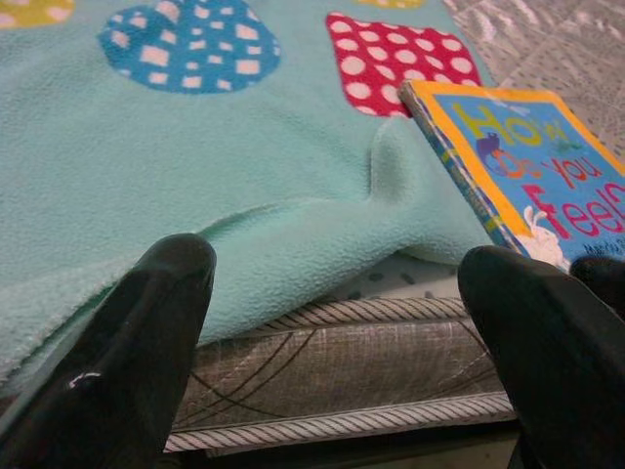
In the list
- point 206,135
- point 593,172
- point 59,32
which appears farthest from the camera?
point 593,172

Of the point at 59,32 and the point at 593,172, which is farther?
the point at 593,172

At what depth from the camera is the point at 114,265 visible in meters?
0.15

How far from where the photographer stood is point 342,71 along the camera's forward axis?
304 millimetres

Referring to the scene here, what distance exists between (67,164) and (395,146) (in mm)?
174

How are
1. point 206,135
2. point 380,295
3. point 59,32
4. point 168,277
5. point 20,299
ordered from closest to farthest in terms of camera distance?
point 168,277
point 20,299
point 380,295
point 206,135
point 59,32

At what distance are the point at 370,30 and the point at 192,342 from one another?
35.1cm

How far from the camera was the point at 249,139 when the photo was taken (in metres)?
0.23

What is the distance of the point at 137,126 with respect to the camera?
220 mm

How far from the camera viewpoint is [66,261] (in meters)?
0.16

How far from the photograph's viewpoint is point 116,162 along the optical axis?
0.20m

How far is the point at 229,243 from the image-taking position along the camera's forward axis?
0.17 m

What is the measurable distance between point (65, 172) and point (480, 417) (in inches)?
10.45

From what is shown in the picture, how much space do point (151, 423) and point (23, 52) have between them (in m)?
0.26

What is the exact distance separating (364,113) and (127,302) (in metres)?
0.24

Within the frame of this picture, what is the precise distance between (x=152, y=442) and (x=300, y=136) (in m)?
0.20

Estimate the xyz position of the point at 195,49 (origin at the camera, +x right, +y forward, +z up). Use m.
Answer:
(-0.087, 0.280, 0.131)

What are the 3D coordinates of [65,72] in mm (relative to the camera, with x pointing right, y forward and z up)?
(-149, 231, 95)

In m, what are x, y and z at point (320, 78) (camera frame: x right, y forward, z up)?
(0.002, 0.292, 0.114)

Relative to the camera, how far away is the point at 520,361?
7.6 cm

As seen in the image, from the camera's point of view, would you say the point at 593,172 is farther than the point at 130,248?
Yes

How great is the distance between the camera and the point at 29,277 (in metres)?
0.15

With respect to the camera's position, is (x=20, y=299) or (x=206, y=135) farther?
(x=206, y=135)
